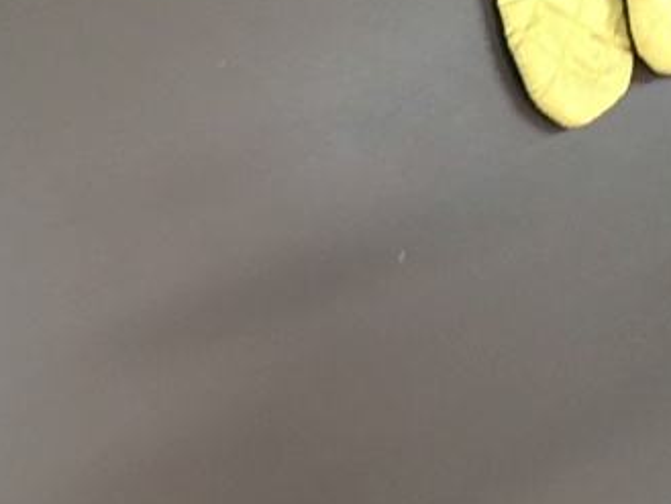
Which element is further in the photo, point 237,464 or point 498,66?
point 498,66

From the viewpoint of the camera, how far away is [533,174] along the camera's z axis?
23.96 inches

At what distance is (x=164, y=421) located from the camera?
1.663 ft

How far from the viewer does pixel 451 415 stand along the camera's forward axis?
1.913 ft

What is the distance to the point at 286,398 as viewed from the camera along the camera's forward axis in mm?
538

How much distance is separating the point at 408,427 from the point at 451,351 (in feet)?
0.207

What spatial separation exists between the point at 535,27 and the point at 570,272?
179 millimetres

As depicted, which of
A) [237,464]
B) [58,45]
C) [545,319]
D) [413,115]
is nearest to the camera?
[58,45]

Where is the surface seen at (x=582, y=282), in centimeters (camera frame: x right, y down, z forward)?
(18.5, 2.5, 62.3)

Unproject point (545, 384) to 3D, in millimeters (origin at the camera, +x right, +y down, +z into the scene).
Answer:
(158, 101, 612)

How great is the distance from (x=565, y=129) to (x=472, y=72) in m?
0.086

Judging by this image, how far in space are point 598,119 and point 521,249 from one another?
116mm

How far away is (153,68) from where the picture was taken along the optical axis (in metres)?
0.510

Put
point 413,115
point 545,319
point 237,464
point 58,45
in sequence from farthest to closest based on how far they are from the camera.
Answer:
1. point 545,319
2. point 413,115
3. point 237,464
4. point 58,45

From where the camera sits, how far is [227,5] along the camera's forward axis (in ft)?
1.733

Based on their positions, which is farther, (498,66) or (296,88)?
(498,66)

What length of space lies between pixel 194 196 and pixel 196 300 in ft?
0.224

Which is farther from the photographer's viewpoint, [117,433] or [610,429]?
[610,429]

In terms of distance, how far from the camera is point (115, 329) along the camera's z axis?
497 mm

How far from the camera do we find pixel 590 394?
62.6 cm

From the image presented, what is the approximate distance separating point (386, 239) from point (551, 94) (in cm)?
15.8

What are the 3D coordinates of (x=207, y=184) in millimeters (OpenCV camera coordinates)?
(-85, -44, 521)

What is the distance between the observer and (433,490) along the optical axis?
0.577 m
